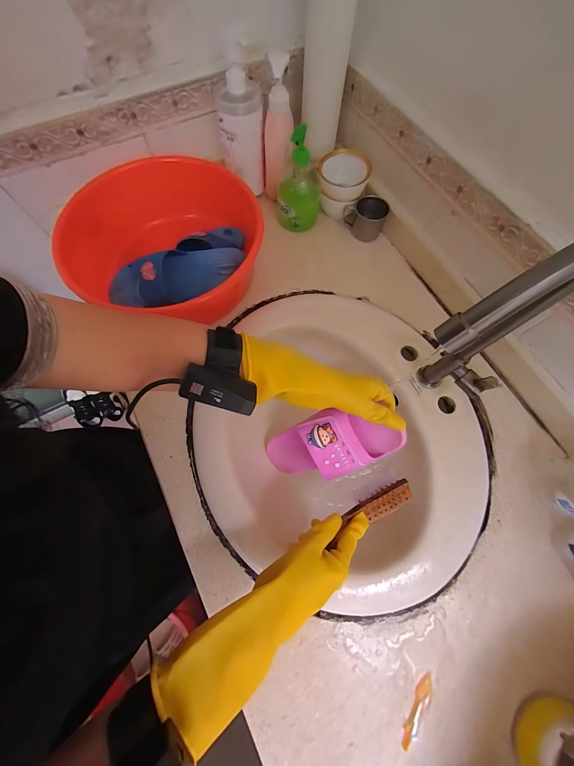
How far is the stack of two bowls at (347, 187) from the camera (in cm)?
55.2
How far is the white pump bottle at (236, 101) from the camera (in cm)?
50.3
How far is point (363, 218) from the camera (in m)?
0.527
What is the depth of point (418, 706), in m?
0.327
